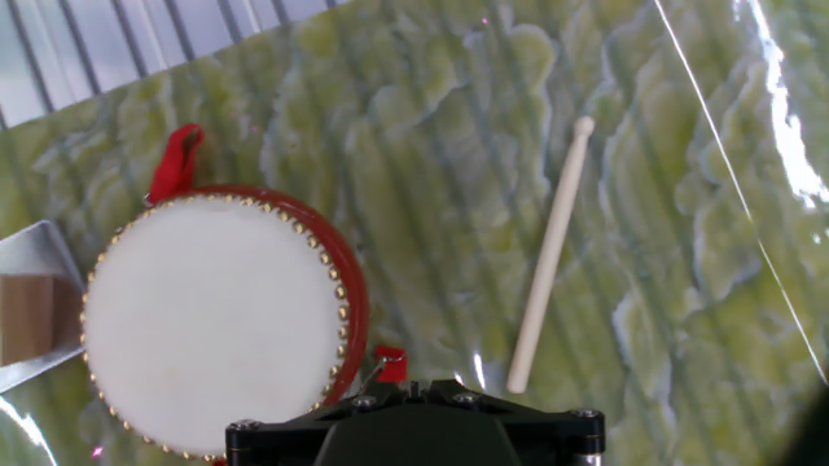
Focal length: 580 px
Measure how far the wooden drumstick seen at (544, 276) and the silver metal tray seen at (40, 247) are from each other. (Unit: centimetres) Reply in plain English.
About 39.7cm.
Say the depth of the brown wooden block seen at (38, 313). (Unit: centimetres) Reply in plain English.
Estimated at 43.2cm.
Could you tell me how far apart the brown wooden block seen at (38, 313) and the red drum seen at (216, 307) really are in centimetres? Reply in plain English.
Approximately 17.4cm.
